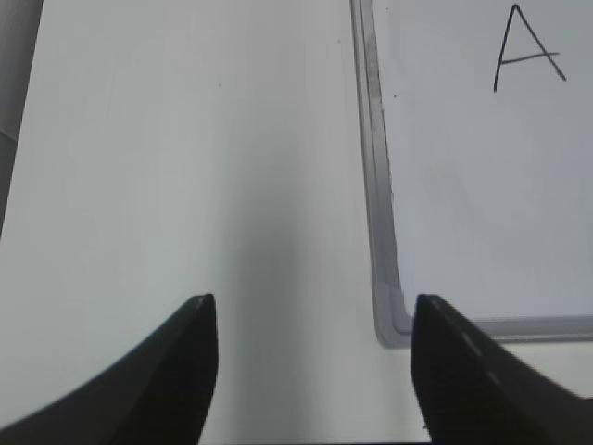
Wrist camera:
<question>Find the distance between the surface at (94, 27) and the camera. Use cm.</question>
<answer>45.3 cm</answer>
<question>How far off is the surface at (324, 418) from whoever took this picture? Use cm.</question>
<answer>32.0 cm</answer>
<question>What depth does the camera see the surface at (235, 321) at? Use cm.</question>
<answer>34.8 cm</answer>
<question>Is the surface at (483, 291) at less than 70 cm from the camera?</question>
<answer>yep</answer>
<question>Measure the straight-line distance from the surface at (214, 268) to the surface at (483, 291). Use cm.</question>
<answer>20.3 cm</answer>
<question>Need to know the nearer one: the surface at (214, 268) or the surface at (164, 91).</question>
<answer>the surface at (214, 268)</answer>
